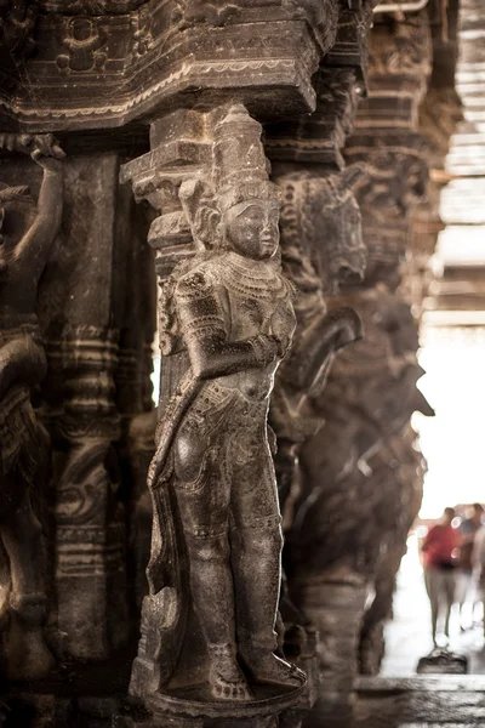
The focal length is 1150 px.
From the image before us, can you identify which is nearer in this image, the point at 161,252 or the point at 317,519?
the point at 161,252

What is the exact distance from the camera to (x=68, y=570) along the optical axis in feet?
16.7

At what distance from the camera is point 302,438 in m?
5.79

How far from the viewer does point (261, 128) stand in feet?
14.6

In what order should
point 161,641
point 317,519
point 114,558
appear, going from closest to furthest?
1. point 161,641
2. point 114,558
3. point 317,519

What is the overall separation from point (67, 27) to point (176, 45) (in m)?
0.76

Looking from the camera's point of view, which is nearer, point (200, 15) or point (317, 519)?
point (200, 15)

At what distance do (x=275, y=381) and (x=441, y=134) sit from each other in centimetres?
525

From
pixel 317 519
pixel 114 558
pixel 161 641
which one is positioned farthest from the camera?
pixel 317 519

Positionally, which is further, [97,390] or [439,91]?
[439,91]

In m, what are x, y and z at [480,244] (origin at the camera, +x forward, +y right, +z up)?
(14.71, 3.04, 1.52)

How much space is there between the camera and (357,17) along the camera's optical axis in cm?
521

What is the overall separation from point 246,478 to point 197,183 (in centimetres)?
116

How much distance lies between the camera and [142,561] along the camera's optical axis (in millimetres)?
5348

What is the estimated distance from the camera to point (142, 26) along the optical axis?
16.3 feet

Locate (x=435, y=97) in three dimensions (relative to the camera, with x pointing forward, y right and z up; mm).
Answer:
(10055, 1687, 2322)

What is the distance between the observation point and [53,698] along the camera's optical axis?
4559 millimetres

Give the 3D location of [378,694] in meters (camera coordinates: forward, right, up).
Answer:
(5.89, 0.70, -1.69)

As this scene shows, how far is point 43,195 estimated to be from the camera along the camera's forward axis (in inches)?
200

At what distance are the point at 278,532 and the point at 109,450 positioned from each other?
1.10 meters

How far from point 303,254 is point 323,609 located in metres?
3.69

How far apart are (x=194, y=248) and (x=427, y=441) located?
15.2m

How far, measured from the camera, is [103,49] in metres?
5.09
